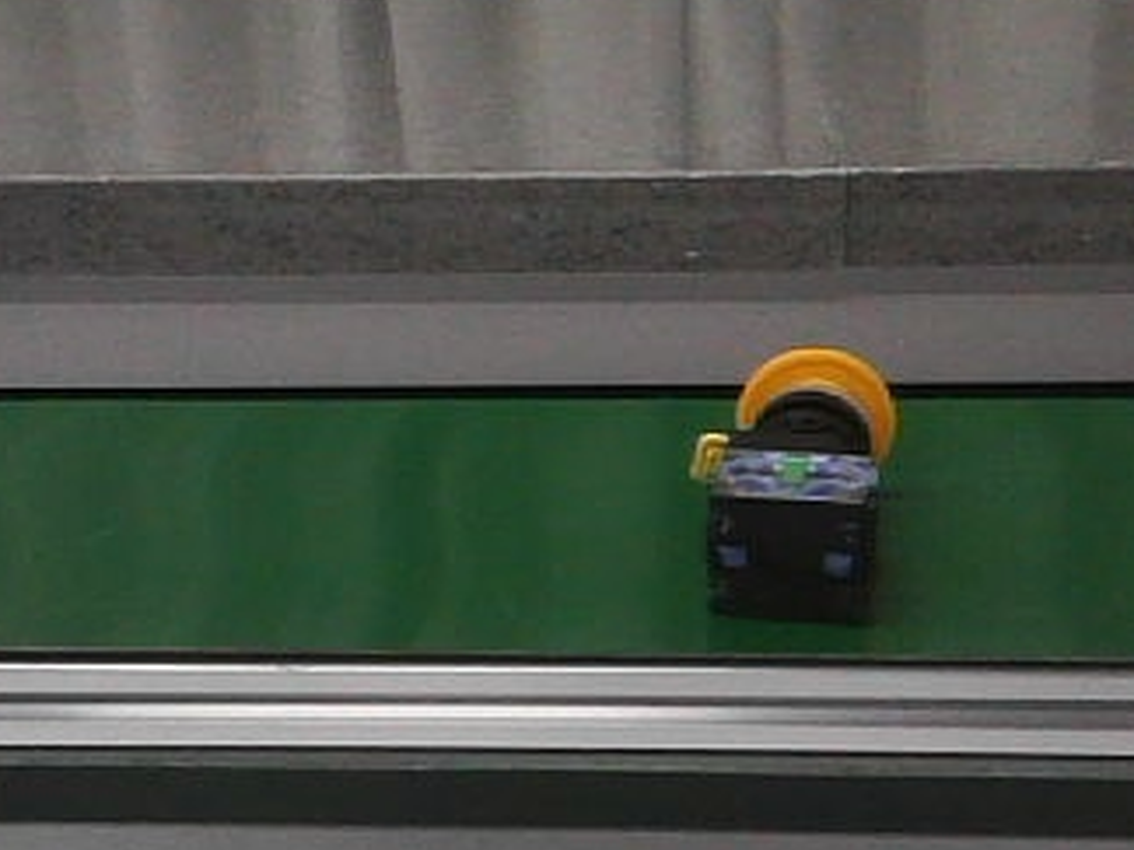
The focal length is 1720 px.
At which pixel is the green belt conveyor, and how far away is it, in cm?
(414, 575), 39.1 cm
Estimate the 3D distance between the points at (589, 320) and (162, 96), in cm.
71.5
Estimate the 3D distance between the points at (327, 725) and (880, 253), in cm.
36.7
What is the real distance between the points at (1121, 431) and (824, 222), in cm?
21.4
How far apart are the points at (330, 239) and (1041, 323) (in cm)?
27.9
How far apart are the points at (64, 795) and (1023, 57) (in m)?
1.031
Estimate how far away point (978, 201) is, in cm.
64.1
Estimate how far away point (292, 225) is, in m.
0.656
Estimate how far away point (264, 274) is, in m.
0.682
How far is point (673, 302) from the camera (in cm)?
68.5
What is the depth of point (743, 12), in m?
1.227
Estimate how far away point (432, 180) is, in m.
0.650
